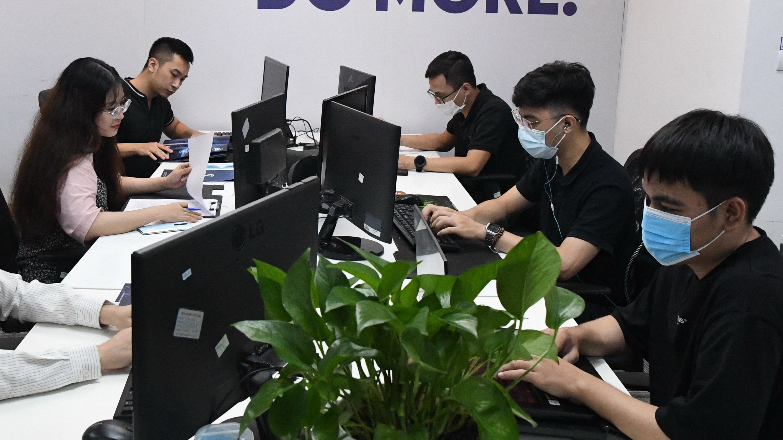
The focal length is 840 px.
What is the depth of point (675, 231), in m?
1.318
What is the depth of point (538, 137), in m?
2.167
